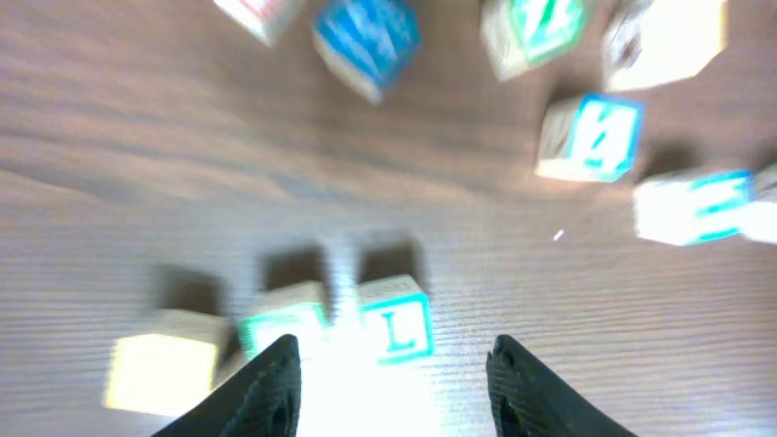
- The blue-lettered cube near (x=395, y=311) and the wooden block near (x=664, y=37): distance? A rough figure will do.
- about 156 mm
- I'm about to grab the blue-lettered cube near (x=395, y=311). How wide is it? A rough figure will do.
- about 26 mm
